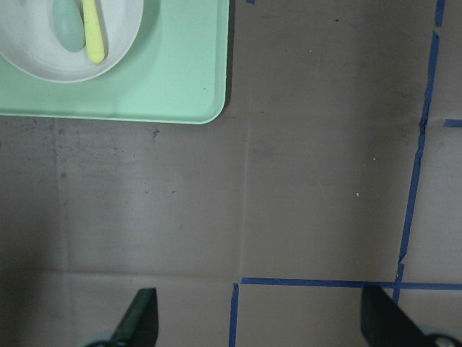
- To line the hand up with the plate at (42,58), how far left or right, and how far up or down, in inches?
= left 10.0 and up 6.9
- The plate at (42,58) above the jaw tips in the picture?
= yes
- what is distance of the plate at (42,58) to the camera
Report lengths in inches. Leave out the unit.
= 16.5
